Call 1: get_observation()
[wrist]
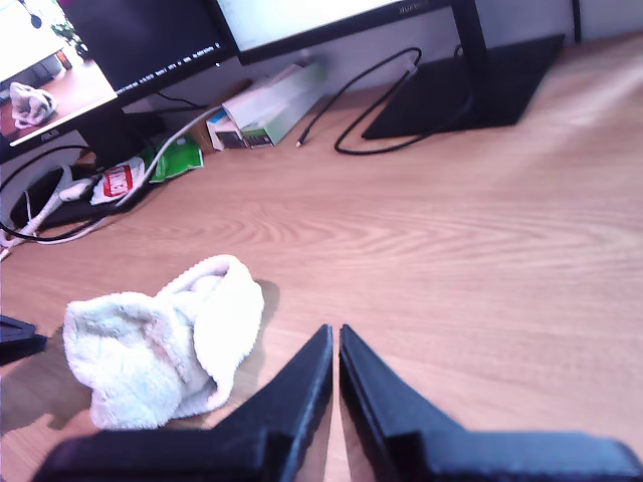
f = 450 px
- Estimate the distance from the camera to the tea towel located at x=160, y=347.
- about 284mm
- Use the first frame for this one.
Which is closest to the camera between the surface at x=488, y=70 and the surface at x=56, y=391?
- the surface at x=56, y=391
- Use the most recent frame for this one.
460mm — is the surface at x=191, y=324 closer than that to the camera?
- yes
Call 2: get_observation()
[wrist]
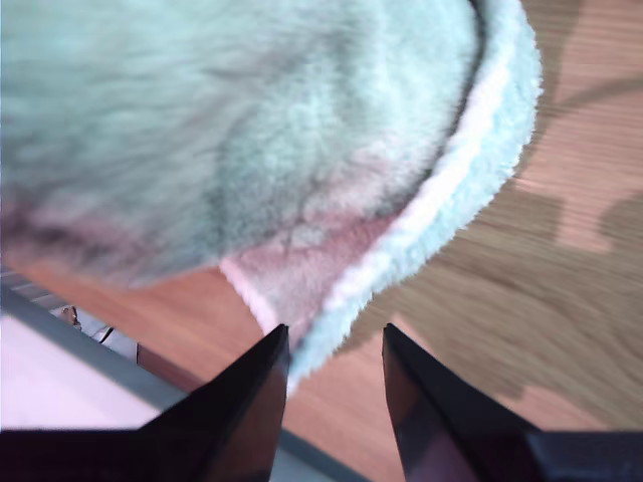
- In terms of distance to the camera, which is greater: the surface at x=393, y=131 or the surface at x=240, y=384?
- the surface at x=393, y=131
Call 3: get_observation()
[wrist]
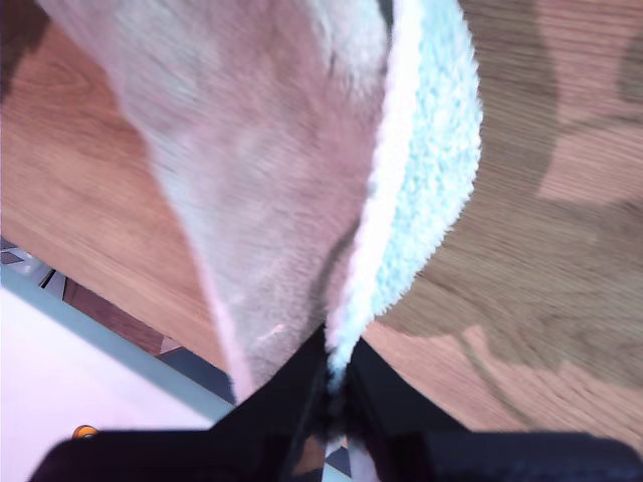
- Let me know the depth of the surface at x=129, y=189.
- about 251mm
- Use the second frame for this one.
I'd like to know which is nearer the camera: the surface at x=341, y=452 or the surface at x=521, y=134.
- the surface at x=521, y=134
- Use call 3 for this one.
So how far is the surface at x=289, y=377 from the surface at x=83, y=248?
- about 224mm
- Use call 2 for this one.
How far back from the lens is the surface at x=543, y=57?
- about 127mm
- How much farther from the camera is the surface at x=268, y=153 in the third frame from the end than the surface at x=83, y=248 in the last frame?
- 362mm
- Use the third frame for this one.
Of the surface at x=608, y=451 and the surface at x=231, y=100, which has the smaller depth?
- the surface at x=608, y=451
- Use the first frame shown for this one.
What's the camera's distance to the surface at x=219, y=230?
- about 512mm
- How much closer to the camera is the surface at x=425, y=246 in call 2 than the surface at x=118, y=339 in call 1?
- 137mm
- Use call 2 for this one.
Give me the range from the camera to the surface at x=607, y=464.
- about 52mm
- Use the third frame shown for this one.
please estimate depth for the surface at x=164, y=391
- about 264mm
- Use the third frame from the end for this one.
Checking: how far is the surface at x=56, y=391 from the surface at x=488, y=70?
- about 540mm
